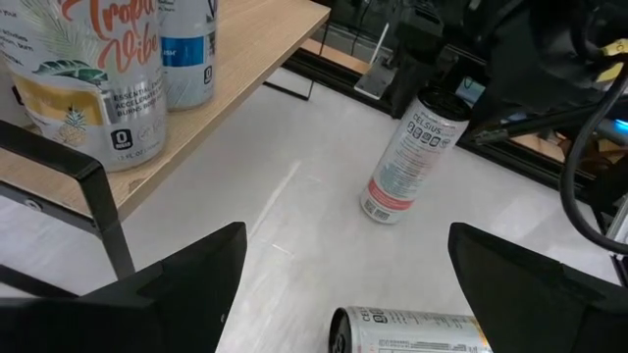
1. Trimming the image upward from its lower edge, which of the canned beverage near (369, 329) or the can near (435, 121) is the last to be trimmed off?
the can
2. Once the photo is flipped left to right, which side of the frame holds the can near (435, 121), left or right?
left
3. A crop window starts centred on the image; to move it farther from the can near (435, 121), should it slide right or left?
left
4. A scan reads the image's pixels row by row starting from the top. Which does it reach first, the can near (435, 121) or the canned beverage near (369, 329)?
the can
